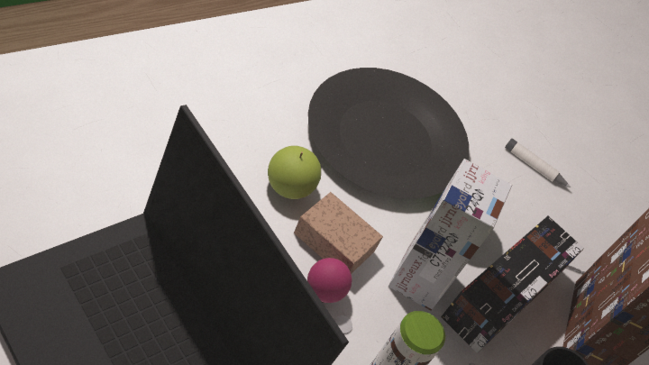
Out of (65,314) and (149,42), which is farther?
(149,42)

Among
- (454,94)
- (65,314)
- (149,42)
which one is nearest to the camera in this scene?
(65,314)

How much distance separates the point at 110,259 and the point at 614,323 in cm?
61.3

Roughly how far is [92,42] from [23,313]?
455 mm

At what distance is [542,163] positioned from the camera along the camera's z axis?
1.287 metres

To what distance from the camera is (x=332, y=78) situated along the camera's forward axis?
1274 mm

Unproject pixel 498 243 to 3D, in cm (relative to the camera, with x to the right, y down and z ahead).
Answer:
(25.1, 8.8, 119.3)

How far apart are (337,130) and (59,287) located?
1.544 feet

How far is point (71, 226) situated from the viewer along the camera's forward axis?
1.031 m

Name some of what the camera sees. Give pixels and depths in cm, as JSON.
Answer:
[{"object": "can", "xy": [406, 354], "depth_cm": 91.4}, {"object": "box", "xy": [337, 232], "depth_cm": 108.1}, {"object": "ball", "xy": [330, 279], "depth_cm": 102.0}]

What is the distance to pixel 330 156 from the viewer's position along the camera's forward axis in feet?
3.886

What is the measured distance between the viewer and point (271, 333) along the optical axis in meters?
0.888

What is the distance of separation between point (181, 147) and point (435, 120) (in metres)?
0.492

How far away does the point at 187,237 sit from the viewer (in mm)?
980

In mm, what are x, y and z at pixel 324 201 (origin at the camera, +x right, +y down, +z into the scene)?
(-1, 25, 1106)

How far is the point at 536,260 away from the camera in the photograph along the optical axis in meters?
1.097

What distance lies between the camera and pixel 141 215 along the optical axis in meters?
1.053
